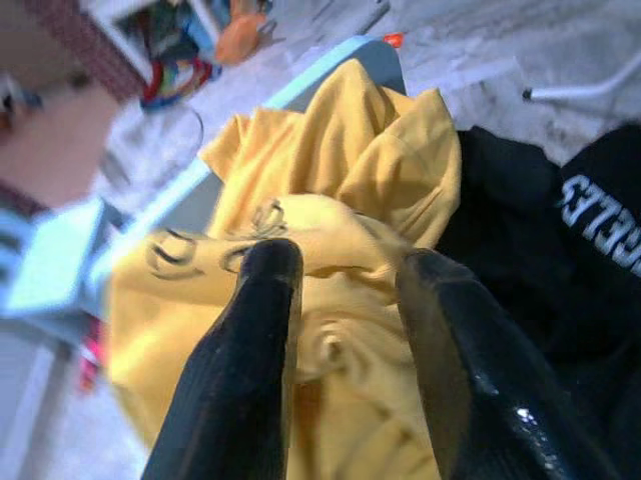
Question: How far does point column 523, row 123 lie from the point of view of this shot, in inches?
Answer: It's roughly 38.6 in from the lens.

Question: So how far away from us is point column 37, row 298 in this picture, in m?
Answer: Point column 37, row 298 sits about 0.938 m away.

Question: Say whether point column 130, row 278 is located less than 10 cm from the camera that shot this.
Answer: Nope.

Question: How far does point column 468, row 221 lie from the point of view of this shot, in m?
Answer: Close to 0.277 m.

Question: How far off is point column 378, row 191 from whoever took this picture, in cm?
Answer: That's 25.6 cm.

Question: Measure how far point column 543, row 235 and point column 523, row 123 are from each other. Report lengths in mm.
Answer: It's about 849 mm.

